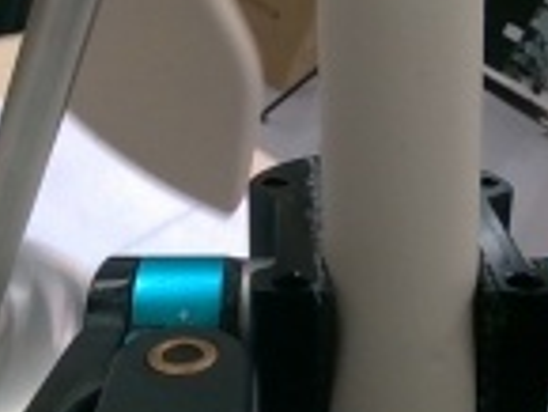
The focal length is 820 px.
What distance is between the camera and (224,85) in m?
0.299

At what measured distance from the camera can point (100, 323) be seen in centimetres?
8.2

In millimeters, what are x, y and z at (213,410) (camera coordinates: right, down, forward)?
(-5, 15, 63)

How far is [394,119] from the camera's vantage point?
0.067m

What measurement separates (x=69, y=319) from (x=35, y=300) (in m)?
0.016

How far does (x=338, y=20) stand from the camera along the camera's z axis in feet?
0.226

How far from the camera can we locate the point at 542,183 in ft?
8.869

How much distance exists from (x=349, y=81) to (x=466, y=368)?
3.1 cm

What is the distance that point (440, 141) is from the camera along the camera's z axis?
0.067 m

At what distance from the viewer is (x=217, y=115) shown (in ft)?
1.014

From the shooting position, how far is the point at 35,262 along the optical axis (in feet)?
1.190

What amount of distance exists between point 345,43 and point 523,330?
0.104ft

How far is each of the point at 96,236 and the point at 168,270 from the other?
336 mm

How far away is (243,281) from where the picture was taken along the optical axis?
84 millimetres

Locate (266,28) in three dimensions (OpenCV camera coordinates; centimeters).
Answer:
(-1.9, -46.5, 214.6)

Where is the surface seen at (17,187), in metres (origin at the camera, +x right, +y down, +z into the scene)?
(-0.086, -0.006, 0.278)
